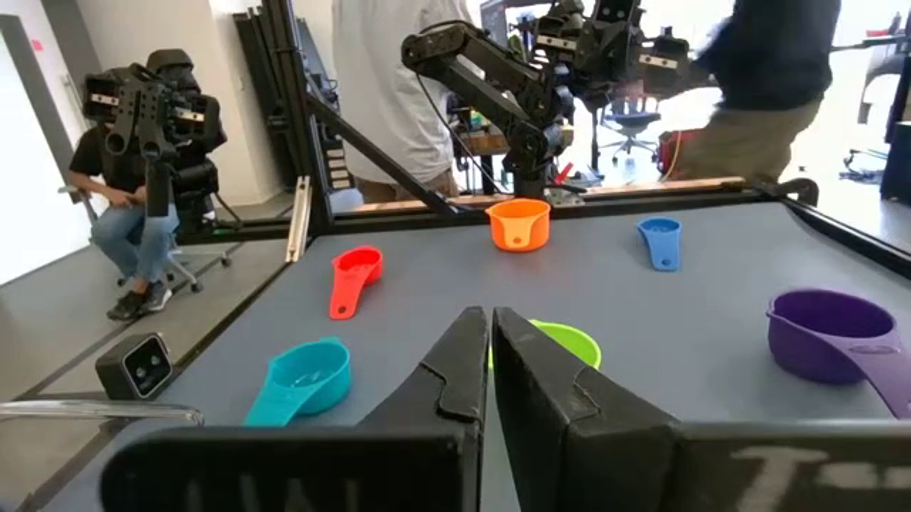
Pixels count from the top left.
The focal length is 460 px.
<question>Of the two, the blue handle at column 665, row 262 and the blue measuring cup at column 302, row 390, which is closest to the camera?
A: the blue measuring cup B: the blue handle</question>
<answer>A</answer>
<question>How wide do my fingers need to spread to hold the smooth orange cup at column 520, row 215?
A: 82 mm B: 118 mm</question>
<answer>A</answer>
<question>Let me know the depth of the smooth orange cup at column 520, row 215.
A: 713 mm B: 1242 mm</question>
<answer>A</answer>
